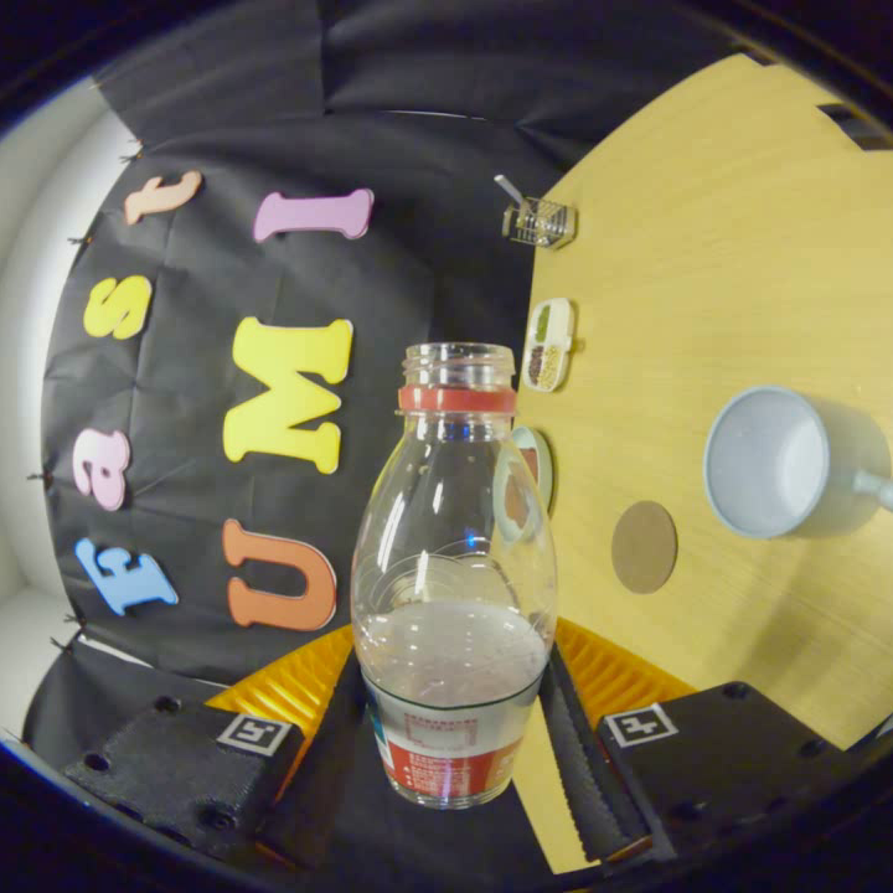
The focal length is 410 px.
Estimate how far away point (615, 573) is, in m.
0.391
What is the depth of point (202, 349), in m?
0.784
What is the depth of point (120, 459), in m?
0.815
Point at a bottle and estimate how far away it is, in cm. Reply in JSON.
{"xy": [453, 562], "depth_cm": 9.2}
